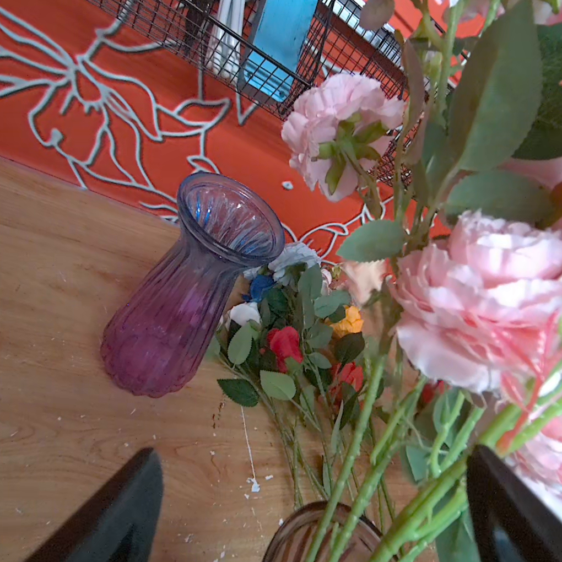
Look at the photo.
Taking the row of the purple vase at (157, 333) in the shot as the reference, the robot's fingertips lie below it.
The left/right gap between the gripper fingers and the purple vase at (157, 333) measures 6 inches left.
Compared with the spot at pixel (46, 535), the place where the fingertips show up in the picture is higher.
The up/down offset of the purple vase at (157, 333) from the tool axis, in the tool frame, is 5 inches down.
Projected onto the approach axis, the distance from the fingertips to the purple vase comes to 9 inches.
